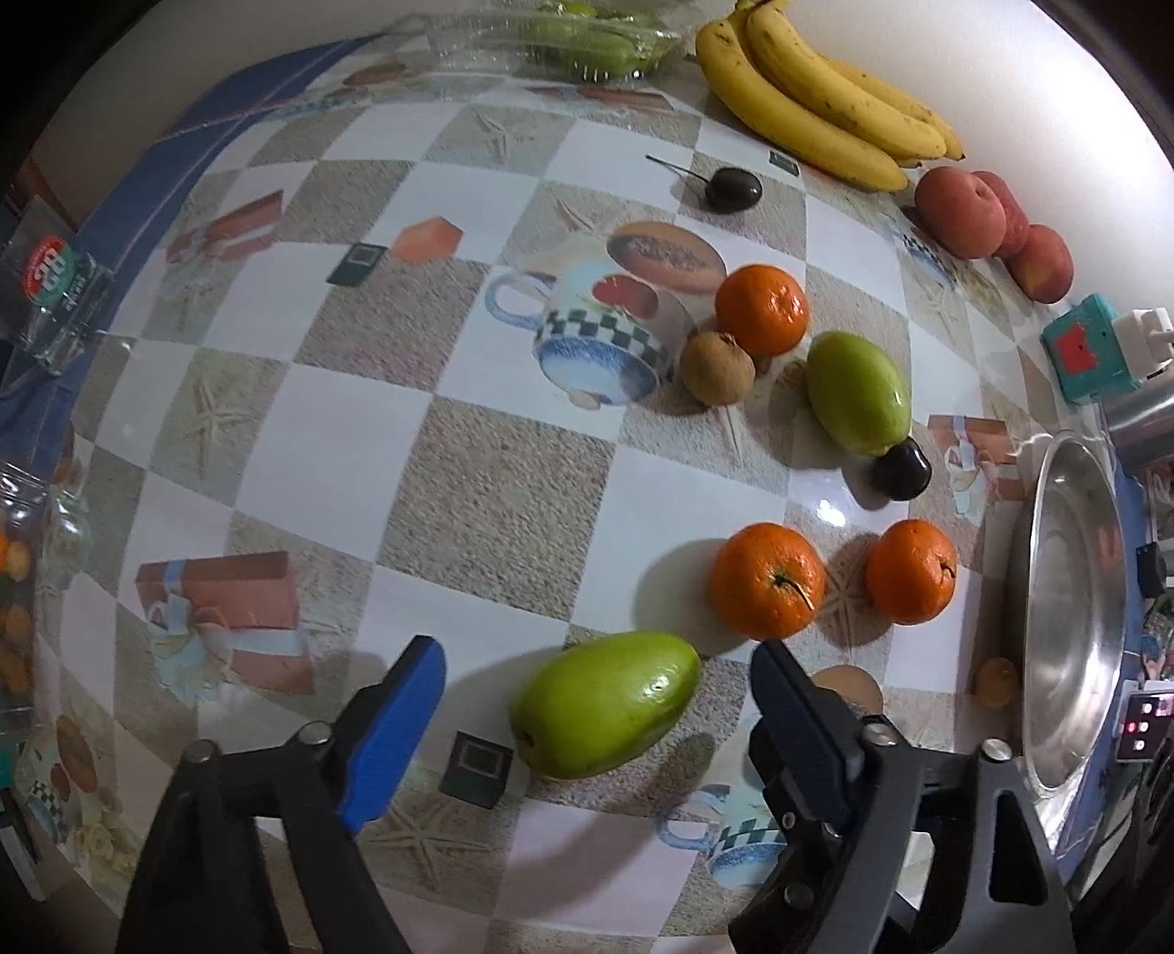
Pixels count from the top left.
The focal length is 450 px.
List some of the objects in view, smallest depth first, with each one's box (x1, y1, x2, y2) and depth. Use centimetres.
- green mango: [509, 632, 701, 779]; 10.2 cm
- green mango: [805, 332, 911, 457]; 13.3 cm
- dark cherry: [869, 437, 932, 501]; 14.4 cm
- dark cherry: [646, 155, 763, 214]; 15.8 cm

